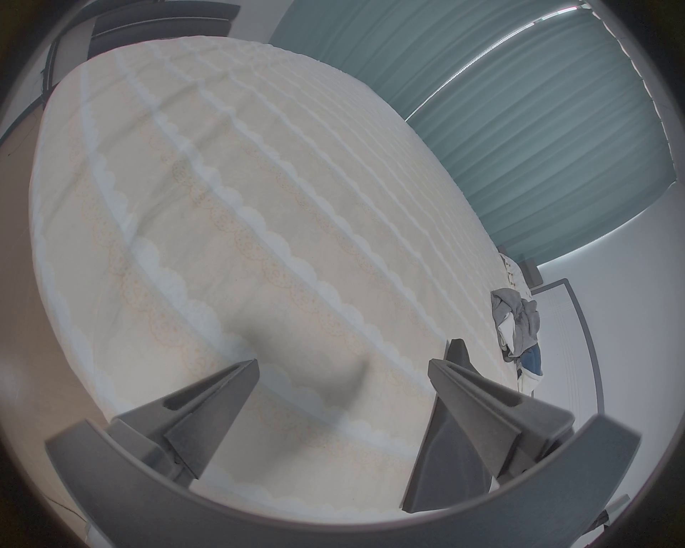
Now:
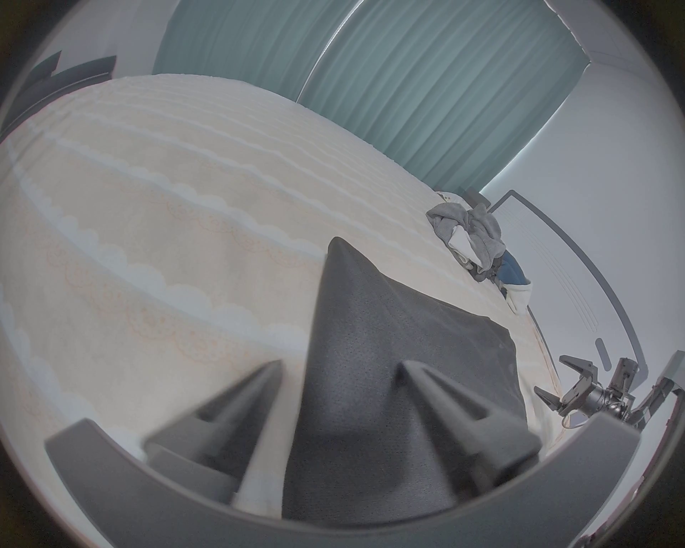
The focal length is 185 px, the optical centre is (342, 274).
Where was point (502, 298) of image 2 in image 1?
[516, 378]
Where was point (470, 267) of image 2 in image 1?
[505, 349]
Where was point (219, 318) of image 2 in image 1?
[417, 376]
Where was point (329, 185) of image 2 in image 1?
[449, 271]
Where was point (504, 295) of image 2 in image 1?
[518, 376]
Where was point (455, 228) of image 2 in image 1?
[507, 314]
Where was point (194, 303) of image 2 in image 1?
[410, 368]
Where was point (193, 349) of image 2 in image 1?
[409, 391]
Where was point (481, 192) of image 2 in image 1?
[538, 266]
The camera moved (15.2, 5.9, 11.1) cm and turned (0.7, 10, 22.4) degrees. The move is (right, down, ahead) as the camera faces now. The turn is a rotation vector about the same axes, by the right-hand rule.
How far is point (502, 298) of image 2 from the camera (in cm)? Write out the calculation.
In image 1: (516, 378)
Lens distortion: too large to triangulate
Depth ≈ 49.2 cm
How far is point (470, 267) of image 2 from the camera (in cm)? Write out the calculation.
In image 1: (505, 349)
Lens distortion: too large to triangulate
Depth ≈ 38.6 cm
